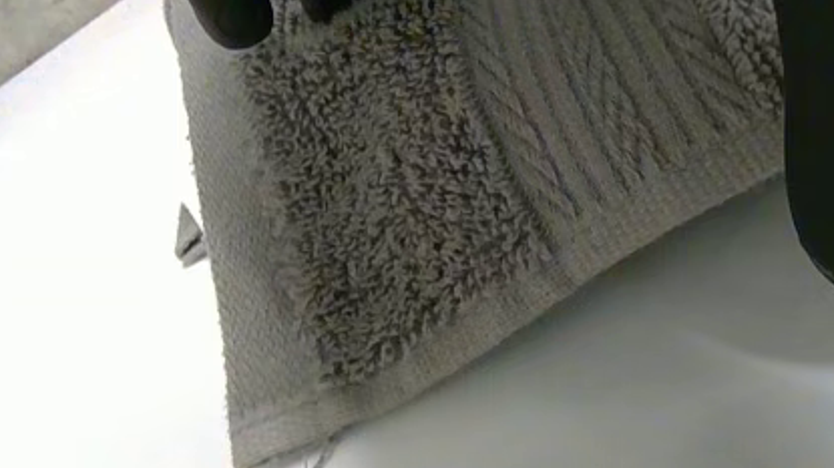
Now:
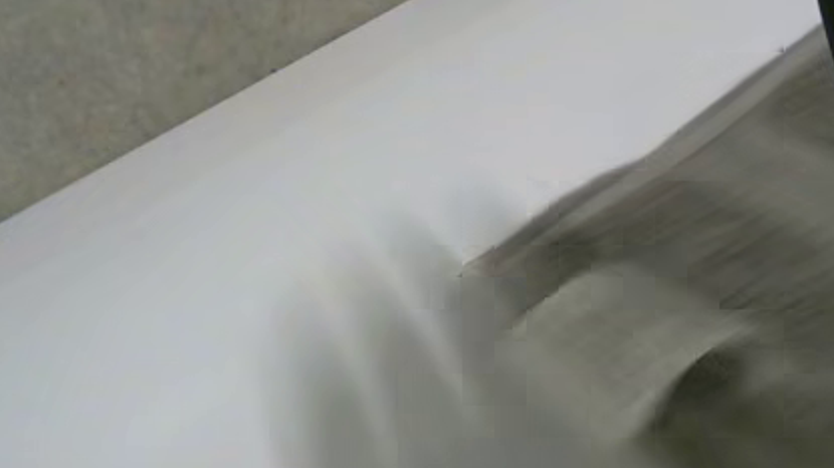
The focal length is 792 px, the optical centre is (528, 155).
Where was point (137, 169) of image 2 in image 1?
out of view
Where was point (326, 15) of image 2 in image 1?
[12, 36]
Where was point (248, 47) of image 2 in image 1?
out of view
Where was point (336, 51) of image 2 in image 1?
[31, 78]
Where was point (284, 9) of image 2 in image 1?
out of view
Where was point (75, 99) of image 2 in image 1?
out of view
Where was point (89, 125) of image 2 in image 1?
out of view
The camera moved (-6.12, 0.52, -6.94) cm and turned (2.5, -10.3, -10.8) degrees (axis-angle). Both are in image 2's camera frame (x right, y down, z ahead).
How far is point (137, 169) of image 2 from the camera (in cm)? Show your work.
Match in image 1: out of view, so can't triangulate
Depth ≈ 57.5 cm
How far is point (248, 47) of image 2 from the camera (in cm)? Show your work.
Match in image 1: out of view, so can't triangulate
Depth ≈ 62.8 cm
